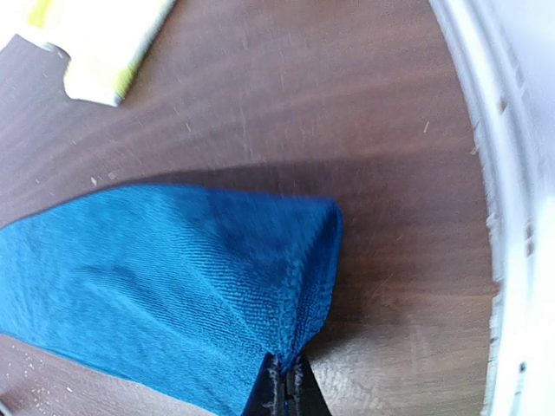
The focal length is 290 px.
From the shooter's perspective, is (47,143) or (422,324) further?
(47,143)

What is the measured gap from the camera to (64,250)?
19.9 cm

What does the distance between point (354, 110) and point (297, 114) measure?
0.095ft

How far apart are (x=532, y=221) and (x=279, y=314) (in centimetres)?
12.9

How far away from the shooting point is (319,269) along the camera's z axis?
0.124 metres

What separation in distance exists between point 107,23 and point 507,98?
264 mm

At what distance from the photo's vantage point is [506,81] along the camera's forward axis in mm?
112

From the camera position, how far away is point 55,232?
0.672 ft

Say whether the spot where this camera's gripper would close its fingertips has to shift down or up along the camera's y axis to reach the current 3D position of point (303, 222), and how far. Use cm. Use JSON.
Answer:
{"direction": "up", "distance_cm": 4.7}

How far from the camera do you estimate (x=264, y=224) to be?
13.6 centimetres

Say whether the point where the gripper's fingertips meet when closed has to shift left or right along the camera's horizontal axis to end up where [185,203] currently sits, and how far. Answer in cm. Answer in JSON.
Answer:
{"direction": "left", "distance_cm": 5.2}

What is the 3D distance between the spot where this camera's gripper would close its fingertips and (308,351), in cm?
5.5

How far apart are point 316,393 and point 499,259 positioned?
0.111 m

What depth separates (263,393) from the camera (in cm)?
6.5

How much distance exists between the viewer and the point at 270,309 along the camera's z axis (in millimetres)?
112

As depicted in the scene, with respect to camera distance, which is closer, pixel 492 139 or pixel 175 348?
pixel 492 139

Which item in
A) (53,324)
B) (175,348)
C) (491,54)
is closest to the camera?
(491,54)

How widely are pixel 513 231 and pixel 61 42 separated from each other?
352mm

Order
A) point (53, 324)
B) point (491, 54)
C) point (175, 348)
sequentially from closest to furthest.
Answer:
point (491, 54)
point (175, 348)
point (53, 324)

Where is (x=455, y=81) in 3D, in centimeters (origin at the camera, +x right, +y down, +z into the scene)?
(8.8, -6.3, 12.1)

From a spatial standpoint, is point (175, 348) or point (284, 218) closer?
point (284, 218)

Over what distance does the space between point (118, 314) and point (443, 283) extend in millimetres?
201

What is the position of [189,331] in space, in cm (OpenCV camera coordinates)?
(-5.1, 6.9, 14.6)

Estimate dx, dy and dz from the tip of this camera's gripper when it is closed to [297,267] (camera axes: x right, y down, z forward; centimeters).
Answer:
(0.5, -2.9, 2.8)

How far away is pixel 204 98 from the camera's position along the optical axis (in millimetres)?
163

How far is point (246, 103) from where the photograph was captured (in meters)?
0.155

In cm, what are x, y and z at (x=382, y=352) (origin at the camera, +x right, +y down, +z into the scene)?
(5.1, 7.4, 13.0)
